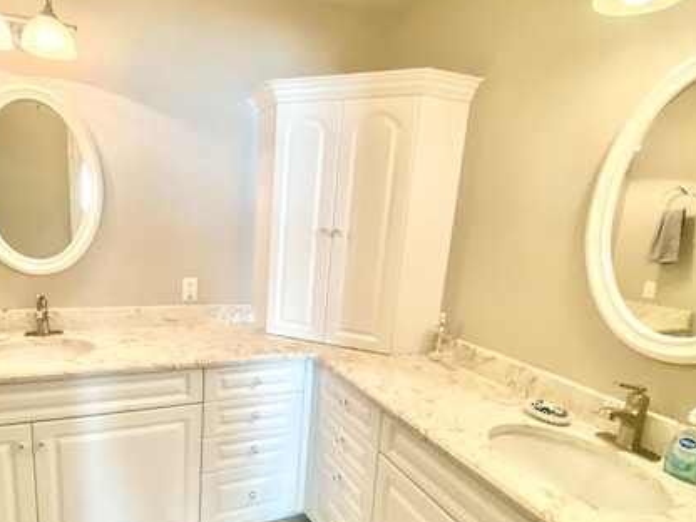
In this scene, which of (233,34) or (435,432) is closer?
(435,432)

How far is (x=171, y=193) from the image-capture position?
204 centimetres

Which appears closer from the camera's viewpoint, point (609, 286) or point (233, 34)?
point (609, 286)

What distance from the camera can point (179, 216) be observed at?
207 centimetres

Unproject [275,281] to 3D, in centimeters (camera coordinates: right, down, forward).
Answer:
(-37, 11, 206)

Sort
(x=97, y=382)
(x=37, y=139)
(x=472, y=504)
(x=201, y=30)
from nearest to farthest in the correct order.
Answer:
1. (x=472, y=504)
2. (x=97, y=382)
3. (x=37, y=139)
4. (x=201, y=30)

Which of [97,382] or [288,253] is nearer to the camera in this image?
[97,382]

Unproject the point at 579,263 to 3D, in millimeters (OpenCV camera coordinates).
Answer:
(738, 23, 1584)

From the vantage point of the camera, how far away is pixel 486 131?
1920 mm

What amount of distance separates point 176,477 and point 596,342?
1.61 metres

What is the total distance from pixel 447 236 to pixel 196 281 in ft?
4.00

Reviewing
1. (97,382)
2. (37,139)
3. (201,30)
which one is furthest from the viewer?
(201,30)

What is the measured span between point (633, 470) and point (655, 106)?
1.01 m

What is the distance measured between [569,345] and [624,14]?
37.3 inches

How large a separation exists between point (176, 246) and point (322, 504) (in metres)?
1.39

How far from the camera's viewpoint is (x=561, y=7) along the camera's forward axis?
170 cm

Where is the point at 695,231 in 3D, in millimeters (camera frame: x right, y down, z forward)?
(906, -63, 1353)

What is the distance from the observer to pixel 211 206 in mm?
2139

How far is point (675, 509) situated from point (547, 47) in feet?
4.77

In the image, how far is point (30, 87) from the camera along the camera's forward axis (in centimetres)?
172

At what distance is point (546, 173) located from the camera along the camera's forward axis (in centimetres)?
169

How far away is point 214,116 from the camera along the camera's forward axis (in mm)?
2112

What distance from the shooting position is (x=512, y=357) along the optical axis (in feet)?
5.76
